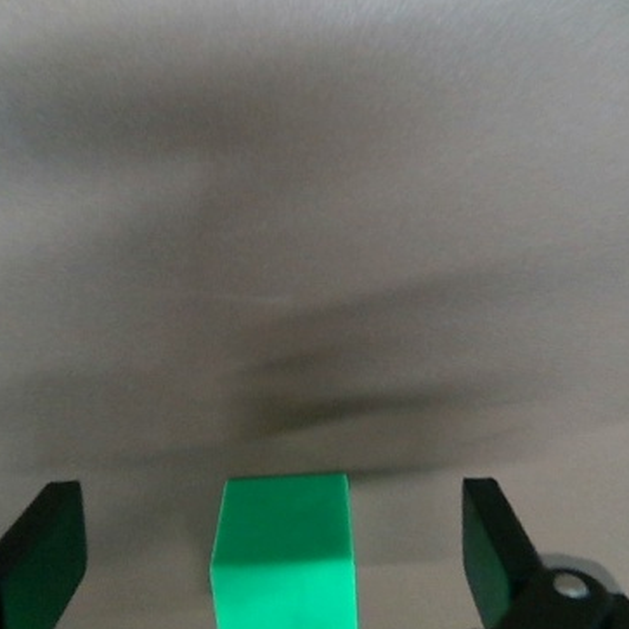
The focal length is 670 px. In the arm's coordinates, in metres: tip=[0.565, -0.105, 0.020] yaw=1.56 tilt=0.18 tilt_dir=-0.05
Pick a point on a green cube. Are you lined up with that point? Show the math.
Green cube: pixel (285, 562)
Spot straight below the gripper: (278, 434)
Gap right in the image ≈ 0.002 m
Gap up in the image ≈ -0.016 m
Image right, in the arm's axes = (cos(yaw), sin(yaw)) = (cos(1.56), sin(1.56)) = (0.011, 1.000)
Image up, in the arm's axes = (-sin(yaw), cos(yaw)) = (-1.000, 0.011)
Move = gap right · image right + gap up · image up = 0.002 · (0.011, 1.000) + (-0.016) · (-1.000, 0.011) = (0.016, 0.002) m
Target = tip + move = (0.565, -0.105) + (0.016, 0.002) = (0.581, -0.103) m
Length of the move = √(0.016² + 0.002²) = 0.016 m
Lined up (within 0.02 m)? 0.016 < 0.02, so yes
